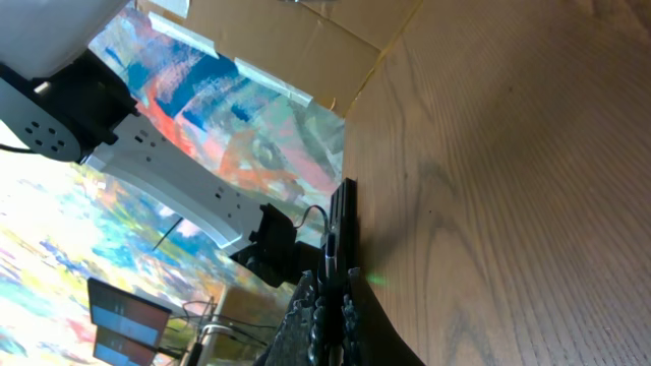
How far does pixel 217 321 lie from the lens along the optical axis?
1493 millimetres

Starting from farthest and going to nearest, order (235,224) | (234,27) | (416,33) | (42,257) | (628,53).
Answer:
(42,257) → (234,27) → (416,33) → (235,224) → (628,53)

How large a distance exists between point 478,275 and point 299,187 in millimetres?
920

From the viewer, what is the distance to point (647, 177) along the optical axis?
0.189 m

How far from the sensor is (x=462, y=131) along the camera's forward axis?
38.0 centimetres

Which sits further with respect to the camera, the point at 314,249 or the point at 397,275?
the point at 314,249

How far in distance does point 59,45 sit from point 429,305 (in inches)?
15.59

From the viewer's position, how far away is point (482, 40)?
0.422m

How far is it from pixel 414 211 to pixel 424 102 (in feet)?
0.633

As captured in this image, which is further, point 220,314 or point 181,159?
point 220,314

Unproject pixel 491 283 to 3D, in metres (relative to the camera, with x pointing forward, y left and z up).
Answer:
(0.256, -0.132, -0.080)

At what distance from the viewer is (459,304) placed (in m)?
0.277

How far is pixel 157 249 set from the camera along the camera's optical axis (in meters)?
1.483

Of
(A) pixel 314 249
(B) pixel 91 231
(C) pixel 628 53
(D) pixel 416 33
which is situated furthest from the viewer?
(B) pixel 91 231

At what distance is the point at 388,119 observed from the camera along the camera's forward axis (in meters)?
0.615

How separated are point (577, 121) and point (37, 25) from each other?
41.3cm

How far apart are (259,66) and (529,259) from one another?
81.5cm

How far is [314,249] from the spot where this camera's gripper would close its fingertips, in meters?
0.393

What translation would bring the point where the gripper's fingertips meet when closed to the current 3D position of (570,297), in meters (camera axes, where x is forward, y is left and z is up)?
(0.106, -0.152, -0.036)

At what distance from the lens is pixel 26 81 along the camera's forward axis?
281 millimetres

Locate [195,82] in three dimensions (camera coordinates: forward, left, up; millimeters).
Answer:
(942, 363, 283)

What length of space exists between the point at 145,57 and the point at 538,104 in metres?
0.957

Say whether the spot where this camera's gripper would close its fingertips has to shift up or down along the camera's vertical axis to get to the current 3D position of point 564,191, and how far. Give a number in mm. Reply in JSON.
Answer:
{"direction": "up", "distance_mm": 28}

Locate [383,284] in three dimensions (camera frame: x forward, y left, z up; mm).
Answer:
(395, -74, -123)

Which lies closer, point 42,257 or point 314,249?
point 314,249

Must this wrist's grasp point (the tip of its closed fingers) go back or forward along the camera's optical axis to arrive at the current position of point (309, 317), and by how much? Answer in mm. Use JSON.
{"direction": "back", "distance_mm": 22}

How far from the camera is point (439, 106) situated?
453 millimetres
